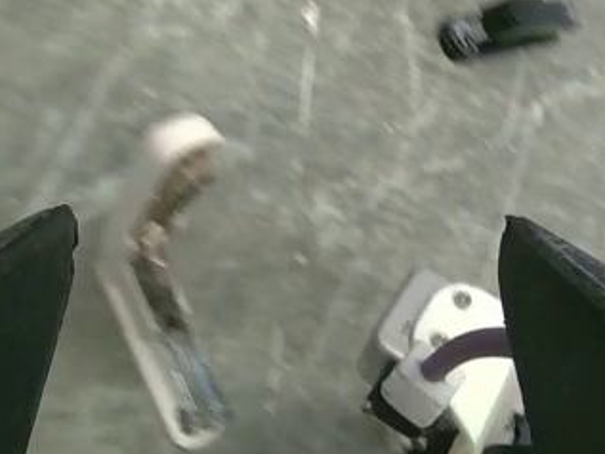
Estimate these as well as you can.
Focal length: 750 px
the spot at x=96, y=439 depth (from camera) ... 14.1 inches
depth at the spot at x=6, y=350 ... 4.8 inches
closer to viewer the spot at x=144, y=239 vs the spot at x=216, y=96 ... the spot at x=144, y=239
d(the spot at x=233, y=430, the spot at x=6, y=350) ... 11.4 inches
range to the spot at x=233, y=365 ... 16.0 inches
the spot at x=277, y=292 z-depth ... 16.9 inches
